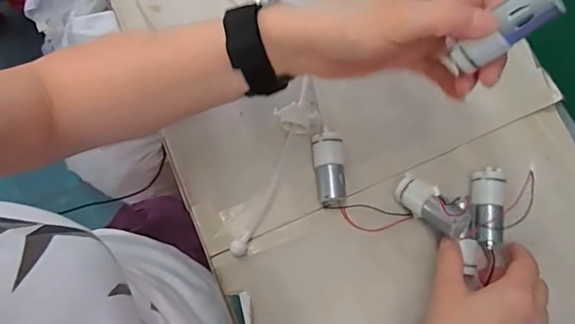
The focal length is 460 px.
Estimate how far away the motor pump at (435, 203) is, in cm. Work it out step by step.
Endpoints: (394, 190), (470, 223)
Actual span ≈ 6.7 cm
Apparent span = √((470 − 394)² + (223 − 190)²) = 83 px
Depth = focal length × actual span ÷ apparent span = 460 × 6.7 ÷ 83 = 37.1 cm
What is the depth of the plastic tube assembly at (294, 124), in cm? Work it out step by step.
Endpoints: (310, 98), (230, 244)
Actual span ≈ 14.5 cm
Apparent span = √((310 − 230)² + (244 − 98)²) = 166 px
Depth = focal length × actual span ÷ apparent span = 460 × 14.5 ÷ 166 = 40.2 cm
